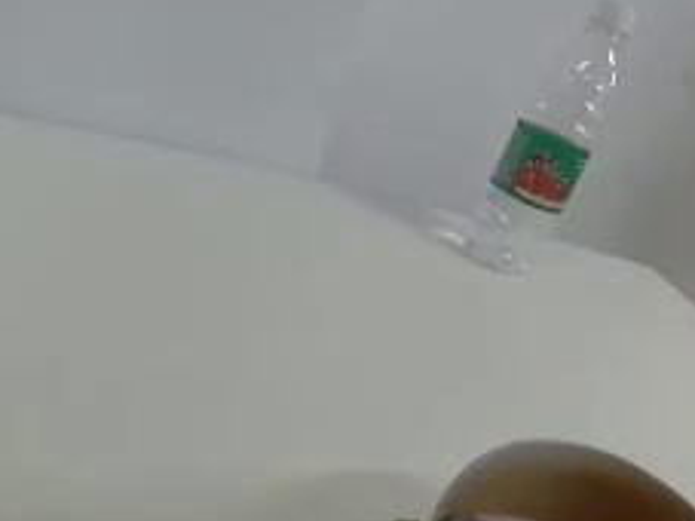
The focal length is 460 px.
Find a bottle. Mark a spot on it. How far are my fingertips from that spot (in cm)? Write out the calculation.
Where the fingertips would meet: pixel (438, 510), depth ≈ 11.0 cm
Bottle: pixel (549, 151), depth ≈ 32.6 cm
Forward = object depth − fingertip depth = 32.6 − 11.0 = 21.6 cm
Right of the fingertips ≈ 9.8 cm
Down from the fingertips ≈ -16.3 cm
Total distance = √(forward² + right² + down²) = √(21.6² + 9.8² + (-16.3)²) = 28.8 cm
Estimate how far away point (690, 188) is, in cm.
79.9
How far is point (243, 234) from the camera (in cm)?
27.5
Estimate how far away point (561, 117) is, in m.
0.323
